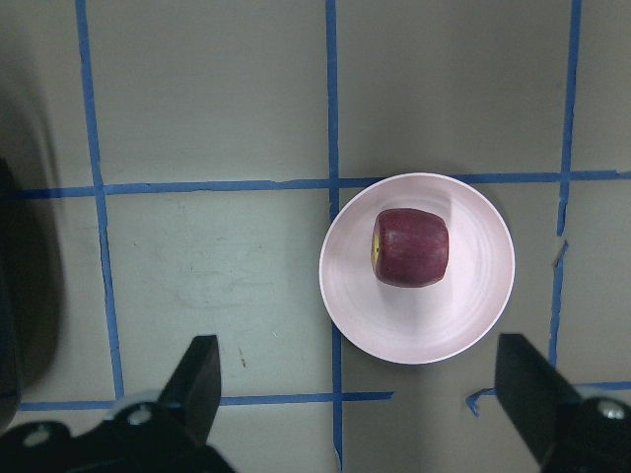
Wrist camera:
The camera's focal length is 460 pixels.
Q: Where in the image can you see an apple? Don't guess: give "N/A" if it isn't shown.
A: (410,248)
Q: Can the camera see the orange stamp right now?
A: no
